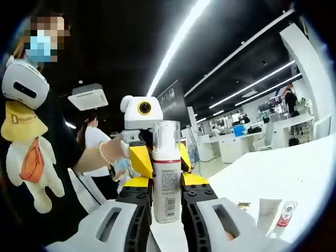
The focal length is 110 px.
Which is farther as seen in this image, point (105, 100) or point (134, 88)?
point (134, 88)

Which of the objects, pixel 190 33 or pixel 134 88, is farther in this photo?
pixel 134 88

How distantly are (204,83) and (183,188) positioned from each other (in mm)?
3848

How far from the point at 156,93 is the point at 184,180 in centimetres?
366.0

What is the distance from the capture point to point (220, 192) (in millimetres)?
516

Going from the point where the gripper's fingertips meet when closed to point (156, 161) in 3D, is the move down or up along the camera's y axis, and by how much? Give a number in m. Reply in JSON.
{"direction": "up", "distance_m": 0.023}

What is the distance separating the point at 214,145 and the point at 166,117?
3.453m

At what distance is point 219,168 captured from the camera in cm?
263.1

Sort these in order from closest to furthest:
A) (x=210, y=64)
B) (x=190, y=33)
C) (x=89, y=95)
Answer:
1. (x=190, y=33)
2. (x=89, y=95)
3. (x=210, y=64)

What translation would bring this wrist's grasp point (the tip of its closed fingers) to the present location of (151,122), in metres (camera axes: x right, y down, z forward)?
(-0.040, -0.063, 0.086)

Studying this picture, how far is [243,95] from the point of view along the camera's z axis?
459.2cm

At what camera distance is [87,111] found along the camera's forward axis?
310.5cm

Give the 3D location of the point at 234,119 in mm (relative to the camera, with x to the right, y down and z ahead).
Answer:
(3468, -384, 4853)

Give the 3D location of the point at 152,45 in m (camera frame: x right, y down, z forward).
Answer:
(-0.256, -1.508, 1.656)

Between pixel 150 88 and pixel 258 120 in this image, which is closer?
pixel 150 88

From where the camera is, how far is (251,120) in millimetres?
4343

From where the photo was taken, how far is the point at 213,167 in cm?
290.0

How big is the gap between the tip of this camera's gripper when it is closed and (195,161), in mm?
4102

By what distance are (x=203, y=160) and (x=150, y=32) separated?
401.8cm

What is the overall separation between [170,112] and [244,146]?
2428mm

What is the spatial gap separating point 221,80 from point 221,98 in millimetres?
1673

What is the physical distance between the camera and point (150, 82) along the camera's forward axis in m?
2.805

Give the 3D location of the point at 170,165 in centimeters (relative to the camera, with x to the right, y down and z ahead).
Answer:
(0.4, 3.6, 10.1)

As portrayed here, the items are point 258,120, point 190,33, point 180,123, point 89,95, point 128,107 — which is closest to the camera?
point 128,107

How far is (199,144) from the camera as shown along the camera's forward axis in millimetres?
3872

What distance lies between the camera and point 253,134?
6.277ft

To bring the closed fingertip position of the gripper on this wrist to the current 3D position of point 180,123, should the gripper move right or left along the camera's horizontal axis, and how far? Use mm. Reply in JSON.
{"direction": "right", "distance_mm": 90}
